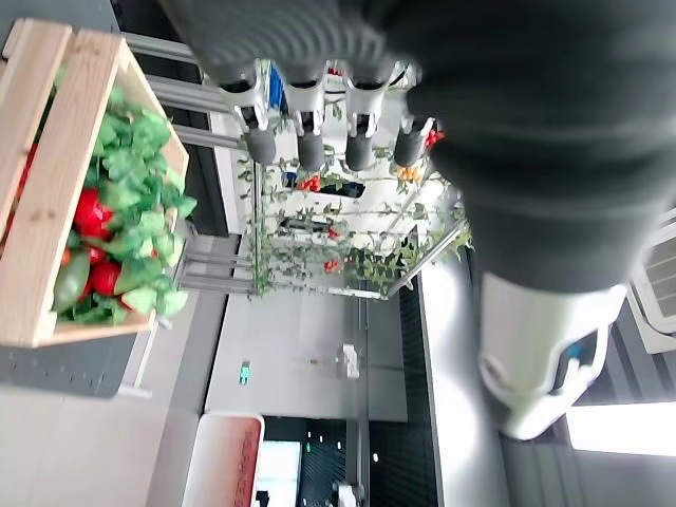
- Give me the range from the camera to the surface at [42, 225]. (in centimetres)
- 32.1 cm.
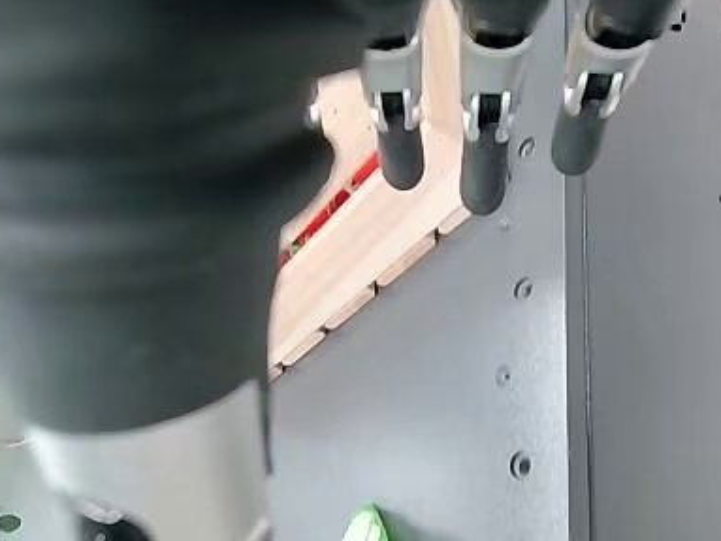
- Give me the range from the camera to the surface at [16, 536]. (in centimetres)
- 94.4 cm.
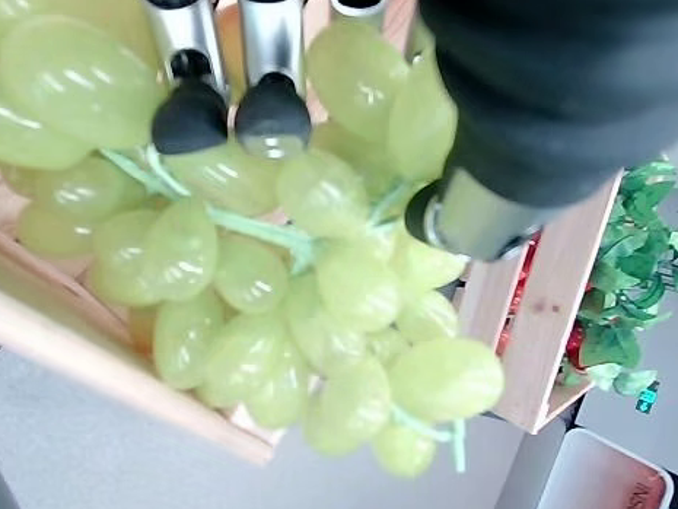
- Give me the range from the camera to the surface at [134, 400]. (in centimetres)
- 15.6 cm.
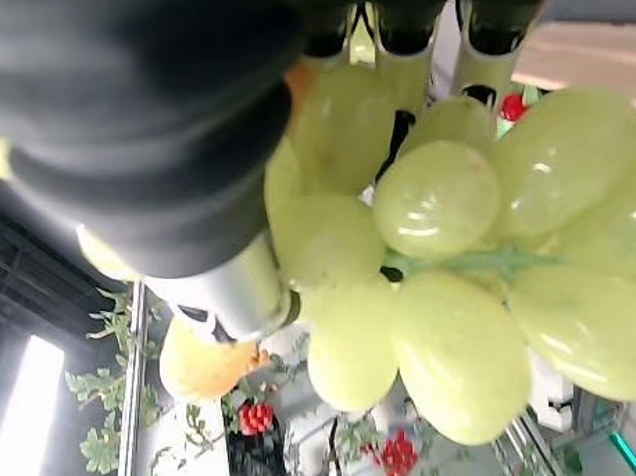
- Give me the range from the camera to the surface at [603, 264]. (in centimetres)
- 9.4 cm.
